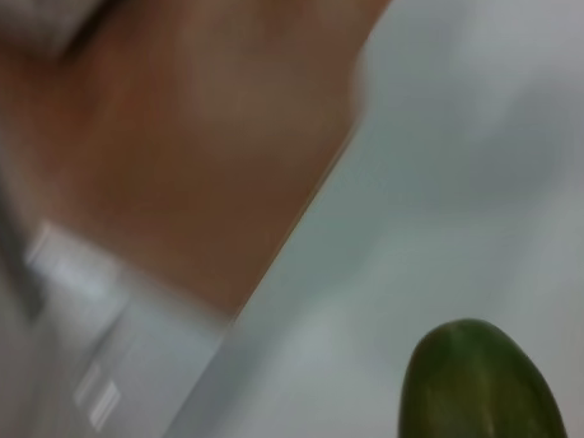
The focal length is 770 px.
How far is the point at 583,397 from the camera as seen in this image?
0.336 metres

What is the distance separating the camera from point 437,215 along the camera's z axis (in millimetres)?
375

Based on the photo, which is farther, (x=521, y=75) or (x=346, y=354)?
(x=521, y=75)

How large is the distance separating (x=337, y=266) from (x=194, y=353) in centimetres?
7.8

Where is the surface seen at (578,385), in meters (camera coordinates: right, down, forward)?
(0.128, 0.074, 0.339)

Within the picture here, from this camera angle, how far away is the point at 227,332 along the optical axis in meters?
0.351

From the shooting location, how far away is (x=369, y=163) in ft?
1.272

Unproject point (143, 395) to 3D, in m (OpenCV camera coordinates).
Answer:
(-0.065, 0.077, 0.336)

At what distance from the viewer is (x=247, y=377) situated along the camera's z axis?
1.112 ft

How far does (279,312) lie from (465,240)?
0.097m

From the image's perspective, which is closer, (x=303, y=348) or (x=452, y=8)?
(x=303, y=348)

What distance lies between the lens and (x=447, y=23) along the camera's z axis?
0.428 m

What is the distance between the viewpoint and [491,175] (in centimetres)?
38.6

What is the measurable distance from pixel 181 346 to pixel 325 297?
2.74 inches

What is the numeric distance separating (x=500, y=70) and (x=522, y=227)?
93 millimetres

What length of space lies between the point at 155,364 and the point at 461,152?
0.601 ft

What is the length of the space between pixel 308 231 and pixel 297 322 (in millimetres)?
47

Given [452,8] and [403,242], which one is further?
[452,8]

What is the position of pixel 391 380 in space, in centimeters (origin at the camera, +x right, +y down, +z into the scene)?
(4.4, 7.2, 34.0)

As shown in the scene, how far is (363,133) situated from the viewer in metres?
0.396

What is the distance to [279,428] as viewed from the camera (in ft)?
1.078
